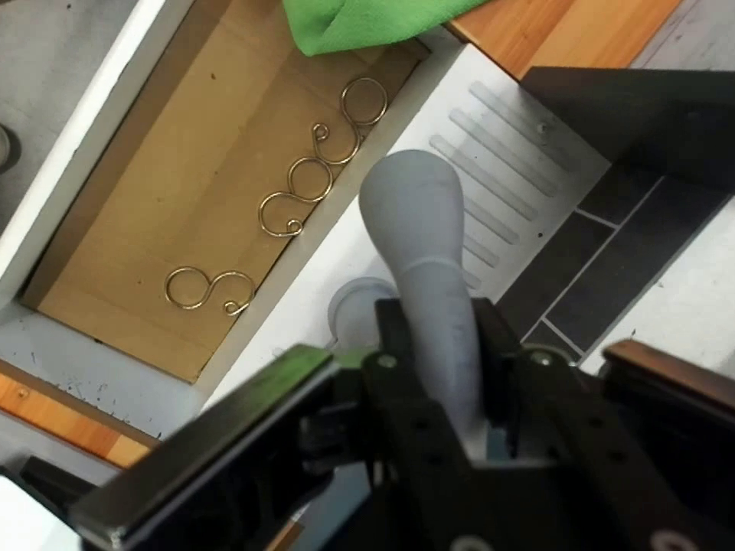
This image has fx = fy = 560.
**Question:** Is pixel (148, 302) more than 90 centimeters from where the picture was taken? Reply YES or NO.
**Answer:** NO.

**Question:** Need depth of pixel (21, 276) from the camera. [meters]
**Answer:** 0.413 meters.

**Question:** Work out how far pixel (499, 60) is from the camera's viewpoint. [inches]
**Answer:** 13.2 inches.

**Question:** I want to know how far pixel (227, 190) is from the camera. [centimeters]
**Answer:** 44.3 centimeters.

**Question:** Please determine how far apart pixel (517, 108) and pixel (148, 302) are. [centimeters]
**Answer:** 32.3 centimeters.

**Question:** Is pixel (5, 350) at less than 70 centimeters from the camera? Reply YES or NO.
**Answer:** YES.

